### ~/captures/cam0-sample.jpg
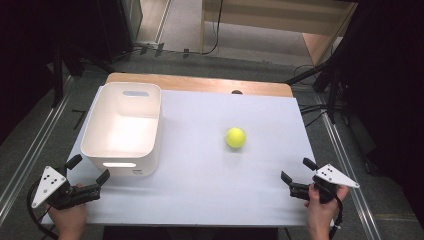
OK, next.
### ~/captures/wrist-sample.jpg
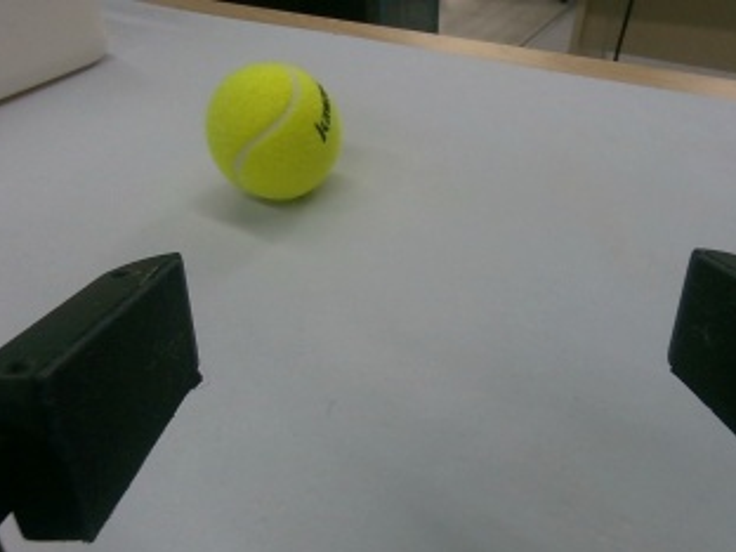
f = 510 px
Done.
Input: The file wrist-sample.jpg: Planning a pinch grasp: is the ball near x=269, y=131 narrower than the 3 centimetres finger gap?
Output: no
